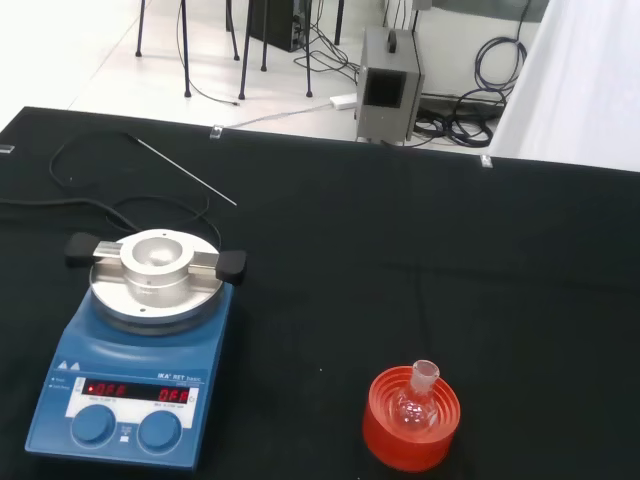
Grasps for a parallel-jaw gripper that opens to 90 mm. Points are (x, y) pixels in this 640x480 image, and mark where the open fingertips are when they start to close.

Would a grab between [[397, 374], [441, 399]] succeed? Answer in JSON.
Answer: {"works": true}

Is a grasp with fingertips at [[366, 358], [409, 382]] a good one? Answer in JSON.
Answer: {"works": false, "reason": "finger_hits_object"}

